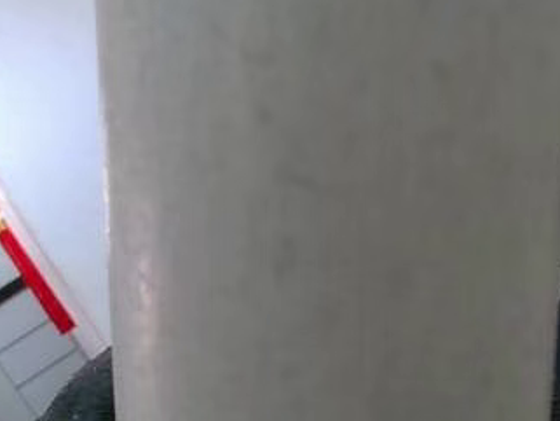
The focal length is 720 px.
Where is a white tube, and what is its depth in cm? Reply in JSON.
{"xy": [337, 39], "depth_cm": 5.2}
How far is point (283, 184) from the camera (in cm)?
5.2
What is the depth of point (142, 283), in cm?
5.8
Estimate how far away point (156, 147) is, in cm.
5.6
